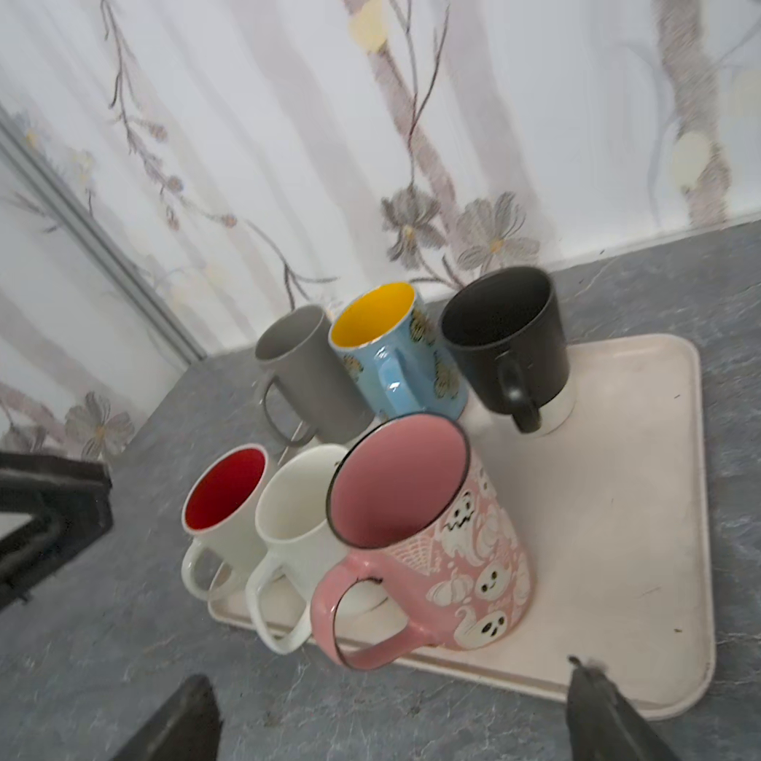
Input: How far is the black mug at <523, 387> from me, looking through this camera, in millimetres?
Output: Close to 319 millimetres.
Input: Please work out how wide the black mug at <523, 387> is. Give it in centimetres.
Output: I'd say 7.6 centimetres.
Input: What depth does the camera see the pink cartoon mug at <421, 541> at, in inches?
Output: Around 9.2 inches.
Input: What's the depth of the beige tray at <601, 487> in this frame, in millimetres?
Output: Maybe 338 millimetres.
